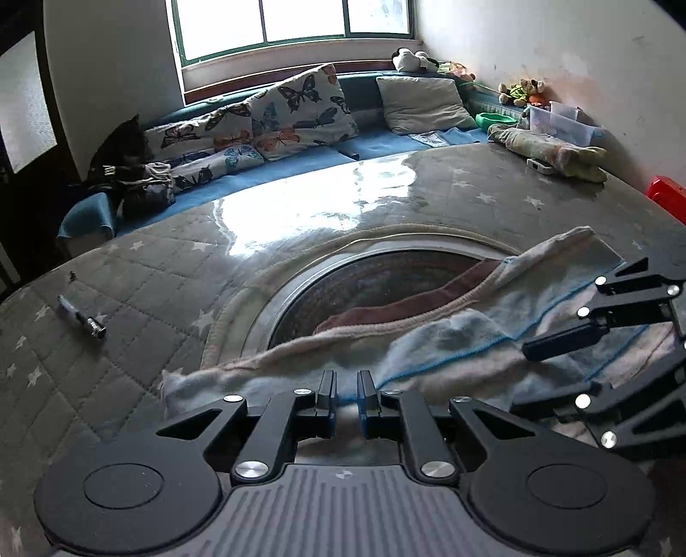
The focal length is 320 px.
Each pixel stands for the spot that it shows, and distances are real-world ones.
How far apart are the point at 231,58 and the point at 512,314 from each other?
8.673 feet

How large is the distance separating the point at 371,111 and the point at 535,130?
1.038 metres

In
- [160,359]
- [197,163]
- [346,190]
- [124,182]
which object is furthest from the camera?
[197,163]

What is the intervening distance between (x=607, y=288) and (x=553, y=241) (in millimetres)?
108

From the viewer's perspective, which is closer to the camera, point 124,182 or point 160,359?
point 160,359

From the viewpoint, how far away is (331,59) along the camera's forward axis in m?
2.069

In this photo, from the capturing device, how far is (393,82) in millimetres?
1662

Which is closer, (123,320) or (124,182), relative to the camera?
(123,320)

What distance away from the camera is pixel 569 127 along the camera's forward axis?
121.9cm

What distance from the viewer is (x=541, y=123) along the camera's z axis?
4.474 feet

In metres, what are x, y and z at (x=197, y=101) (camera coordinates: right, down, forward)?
(-0.937, -1.246, 1.543)

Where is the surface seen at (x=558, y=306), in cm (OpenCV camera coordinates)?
(16.8, 0.5, 21.2)

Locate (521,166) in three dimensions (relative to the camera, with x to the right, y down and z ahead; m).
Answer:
(0.296, -0.227, 0.446)

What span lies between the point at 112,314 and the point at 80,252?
106.4 centimetres

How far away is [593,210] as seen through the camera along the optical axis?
0.339 m

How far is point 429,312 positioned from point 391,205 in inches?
6.91

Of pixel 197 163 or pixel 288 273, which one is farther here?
pixel 197 163

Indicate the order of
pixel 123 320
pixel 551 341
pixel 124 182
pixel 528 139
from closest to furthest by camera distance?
pixel 551 341 → pixel 123 320 → pixel 528 139 → pixel 124 182

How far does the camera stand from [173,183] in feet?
4.194

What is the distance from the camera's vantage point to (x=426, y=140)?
5.143 feet

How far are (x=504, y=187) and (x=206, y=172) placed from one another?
1.400 meters

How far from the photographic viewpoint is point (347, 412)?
6.26 inches

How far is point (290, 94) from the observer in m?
1.480
